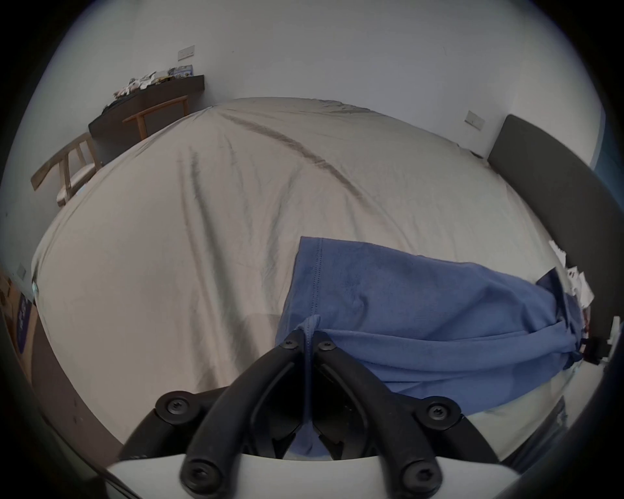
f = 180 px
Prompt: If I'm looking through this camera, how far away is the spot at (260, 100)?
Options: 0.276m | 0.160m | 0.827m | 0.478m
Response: 0.827m

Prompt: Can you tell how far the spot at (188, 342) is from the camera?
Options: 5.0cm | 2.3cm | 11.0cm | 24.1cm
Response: 11.0cm

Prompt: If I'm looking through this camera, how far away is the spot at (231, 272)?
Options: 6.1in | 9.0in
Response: 6.1in

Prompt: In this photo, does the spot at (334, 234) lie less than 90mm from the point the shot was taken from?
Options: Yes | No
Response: No

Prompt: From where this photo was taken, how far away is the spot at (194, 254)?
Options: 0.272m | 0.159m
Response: 0.159m

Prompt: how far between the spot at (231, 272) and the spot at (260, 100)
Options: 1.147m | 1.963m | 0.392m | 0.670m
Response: 1.147m

